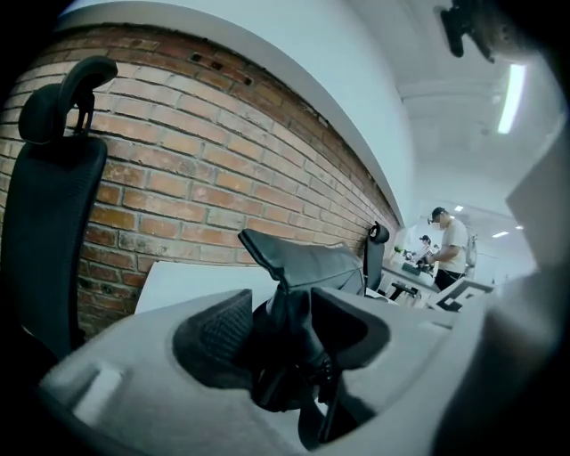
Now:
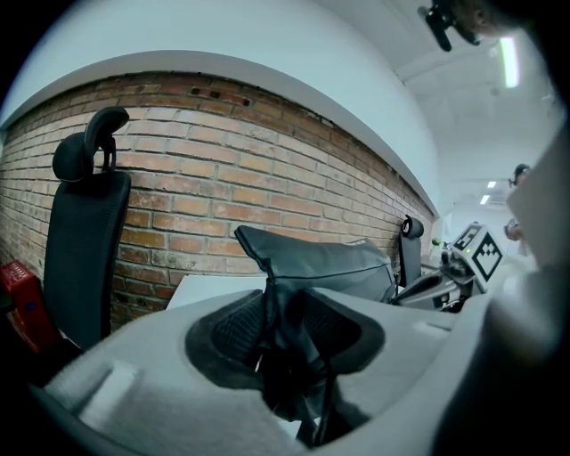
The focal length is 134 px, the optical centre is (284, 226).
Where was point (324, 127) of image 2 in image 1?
[319, 125]
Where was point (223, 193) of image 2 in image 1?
[205, 175]
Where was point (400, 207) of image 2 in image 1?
[371, 214]
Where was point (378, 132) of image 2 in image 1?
[369, 142]
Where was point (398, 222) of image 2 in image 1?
[367, 226]
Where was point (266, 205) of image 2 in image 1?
[249, 194]
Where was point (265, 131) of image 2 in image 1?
[261, 116]
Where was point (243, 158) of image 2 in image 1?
[233, 141]
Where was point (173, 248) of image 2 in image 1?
[143, 231]
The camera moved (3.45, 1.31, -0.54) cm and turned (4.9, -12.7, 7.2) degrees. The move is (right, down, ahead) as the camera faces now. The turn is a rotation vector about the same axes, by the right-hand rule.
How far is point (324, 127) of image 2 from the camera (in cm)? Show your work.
Same point in image 1: (319, 125)
Lens distortion: too large to triangulate
Depth ~ 51.3 cm
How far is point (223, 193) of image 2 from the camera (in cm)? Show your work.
Same point in image 1: (205, 175)
Lens distortion: too large to triangulate
Depth ~ 38.7 cm
